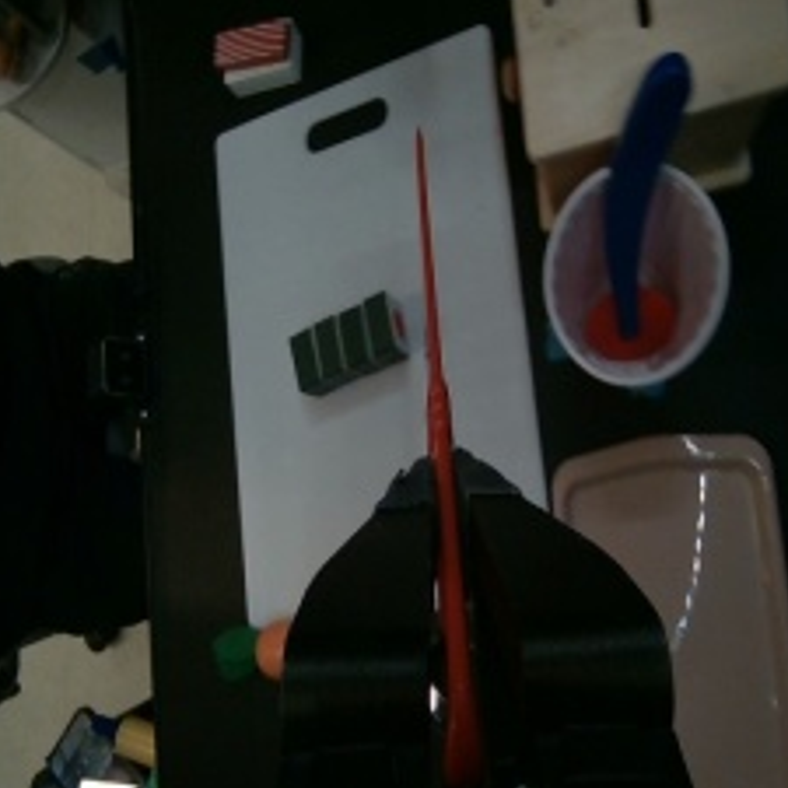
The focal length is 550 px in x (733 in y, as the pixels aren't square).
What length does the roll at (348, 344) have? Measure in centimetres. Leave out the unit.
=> 9.1
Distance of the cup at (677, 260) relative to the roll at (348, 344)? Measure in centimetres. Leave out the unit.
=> 24.5
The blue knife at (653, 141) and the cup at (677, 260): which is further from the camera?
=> cup
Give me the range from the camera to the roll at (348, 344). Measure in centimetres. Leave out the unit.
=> 44.5
